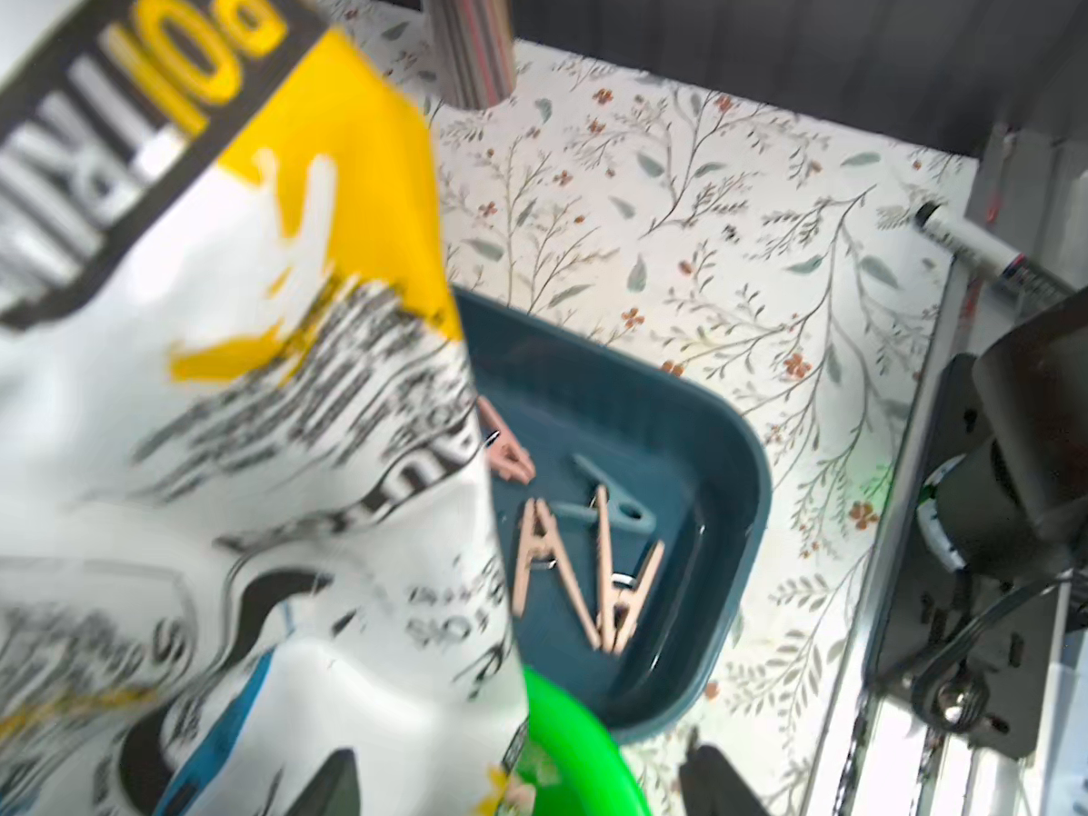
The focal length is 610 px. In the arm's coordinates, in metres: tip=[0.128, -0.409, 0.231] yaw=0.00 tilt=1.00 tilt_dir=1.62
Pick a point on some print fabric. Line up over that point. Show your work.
Print fabric: pixel (120, 456)
Where the gripper would land: (546, 799)
Gap right in the picture ≈ -0.056 m
Gap up in the picture ≈ 0.037 m
Picture right, in the arm's axes = (cos(yaw), sin(yaw)) = (cos(0.00), sin(0.00)) = (1.000, 0.000)
Picture up, in the arm's axes = (-sin(yaw), cos(yaw)) = (0.000, 1.000)
Move = gap right * picture right + gap up * picture up = -0.056 * (1.000, 0.000) + 0.037 * (0.000, 1.000) = (-0.056, 0.037) m
Goal = tip + move = (0.128, -0.409) + (-0.056, 0.037) = (0.072, -0.372) m
Distance to move = sqrt((-0.056)^2 + 0.037^2) = 0.067 m
Lined up to begin with (within 0.02 m)? 0.067 >= 0.02, so no
